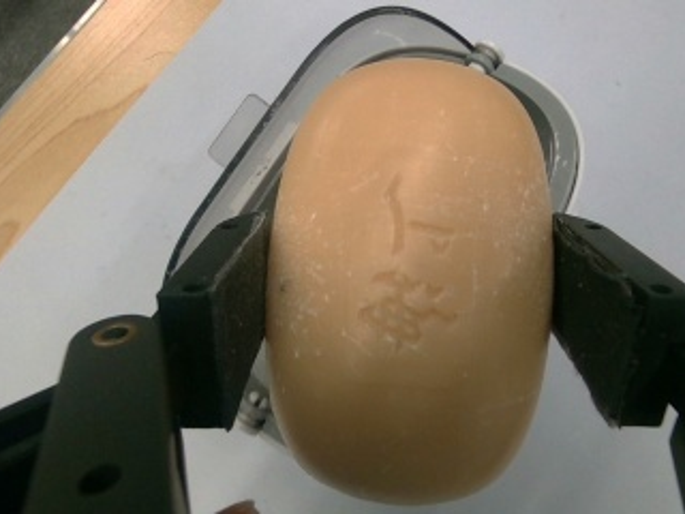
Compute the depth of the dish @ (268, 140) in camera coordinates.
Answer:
The camera is 12.4 centimetres from the dish @ (268, 140).
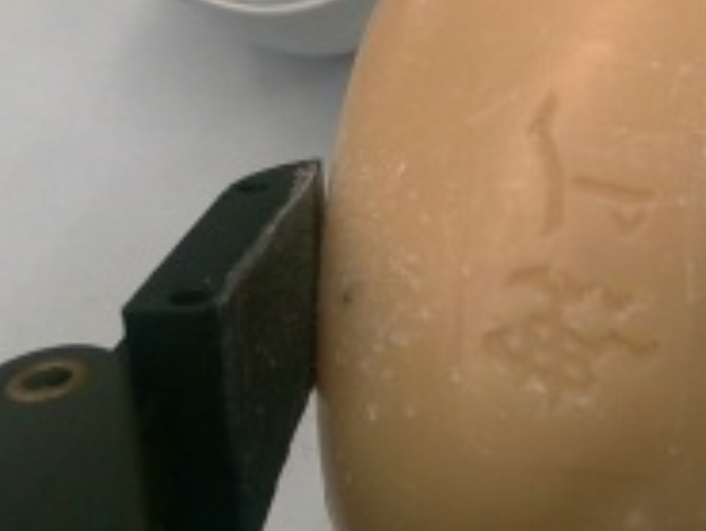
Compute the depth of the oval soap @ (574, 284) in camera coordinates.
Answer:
The camera is 8.1 centimetres from the oval soap @ (574, 284).
